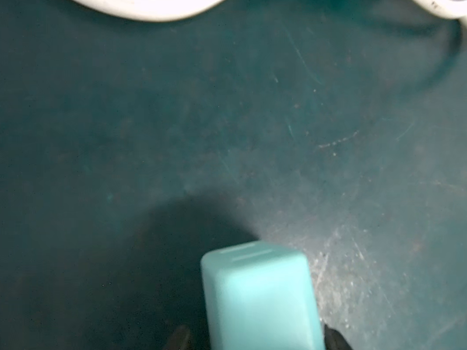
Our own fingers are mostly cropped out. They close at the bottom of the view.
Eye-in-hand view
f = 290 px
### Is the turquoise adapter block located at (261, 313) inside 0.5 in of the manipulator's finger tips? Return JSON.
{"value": false}

